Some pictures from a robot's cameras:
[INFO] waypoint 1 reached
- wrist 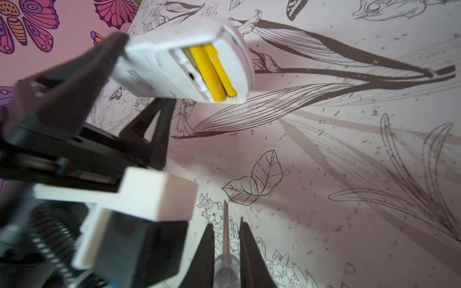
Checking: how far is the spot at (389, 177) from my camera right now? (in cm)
11.1 cm
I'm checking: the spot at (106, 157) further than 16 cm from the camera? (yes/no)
No
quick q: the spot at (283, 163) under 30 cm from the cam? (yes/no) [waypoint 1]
Yes
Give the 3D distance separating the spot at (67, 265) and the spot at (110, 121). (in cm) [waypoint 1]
36.1 cm
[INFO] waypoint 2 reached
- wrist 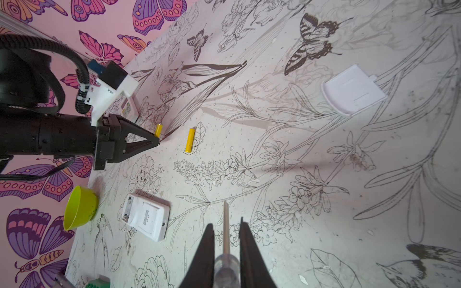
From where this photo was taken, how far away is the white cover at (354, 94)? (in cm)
17.4 cm
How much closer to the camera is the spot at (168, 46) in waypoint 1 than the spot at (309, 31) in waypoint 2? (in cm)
12.9 cm
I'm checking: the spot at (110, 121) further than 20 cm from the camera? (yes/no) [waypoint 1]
Yes
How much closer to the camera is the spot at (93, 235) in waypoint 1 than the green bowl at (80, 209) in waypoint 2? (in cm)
36.0 cm
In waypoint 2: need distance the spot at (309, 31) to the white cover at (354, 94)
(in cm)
11.1 cm
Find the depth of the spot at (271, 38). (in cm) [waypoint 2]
26.2 cm
